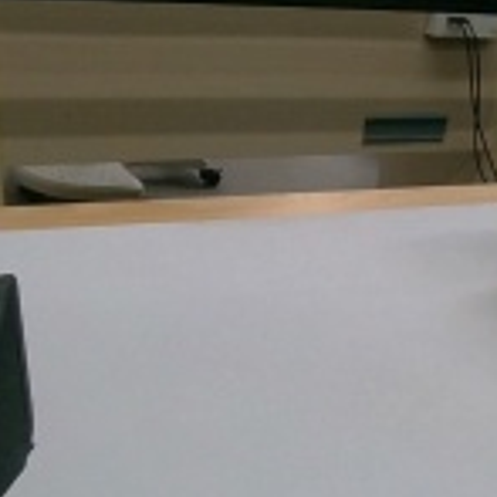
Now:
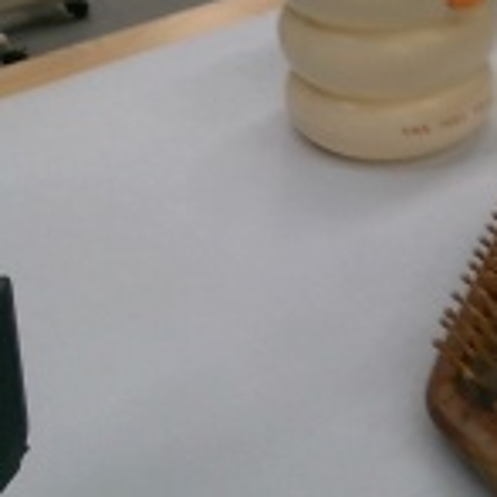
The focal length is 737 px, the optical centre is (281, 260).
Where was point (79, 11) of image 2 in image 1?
[211, 180]
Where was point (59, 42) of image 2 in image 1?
[187, 201]
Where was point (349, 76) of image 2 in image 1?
out of view
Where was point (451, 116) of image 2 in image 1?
out of view
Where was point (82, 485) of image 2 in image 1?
out of view
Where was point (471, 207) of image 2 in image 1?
out of view
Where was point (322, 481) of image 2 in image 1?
out of view
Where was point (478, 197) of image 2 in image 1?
out of view
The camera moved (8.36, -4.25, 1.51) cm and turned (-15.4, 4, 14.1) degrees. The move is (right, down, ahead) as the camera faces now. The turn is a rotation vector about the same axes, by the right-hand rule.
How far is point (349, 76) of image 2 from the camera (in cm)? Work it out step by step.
Same point in image 1: out of view, so can't triangulate
Estimated depth ≈ 31.8 cm
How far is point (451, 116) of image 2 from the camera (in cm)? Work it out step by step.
Same point in image 1: out of view, so can't triangulate
Estimated depth ≈ 32.9 cm
